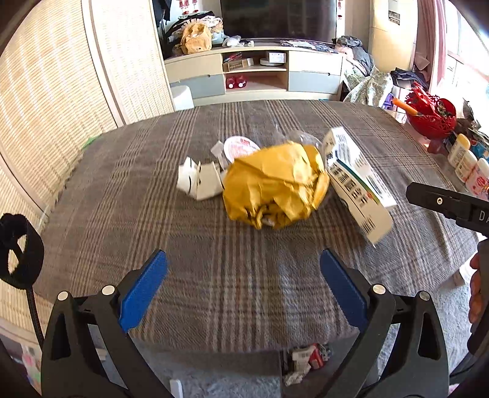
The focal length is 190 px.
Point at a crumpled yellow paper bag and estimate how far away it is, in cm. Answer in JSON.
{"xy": [273, 186], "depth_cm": 17.6}
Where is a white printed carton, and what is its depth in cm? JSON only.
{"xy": [356, 183], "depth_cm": 20.0}
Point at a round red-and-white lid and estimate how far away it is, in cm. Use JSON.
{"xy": [240, 148], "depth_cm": 28.2}
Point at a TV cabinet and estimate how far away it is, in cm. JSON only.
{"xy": [256, 70], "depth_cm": 124.6}
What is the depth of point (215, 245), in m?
0.218
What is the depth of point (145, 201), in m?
0.271
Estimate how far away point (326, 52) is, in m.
1.038
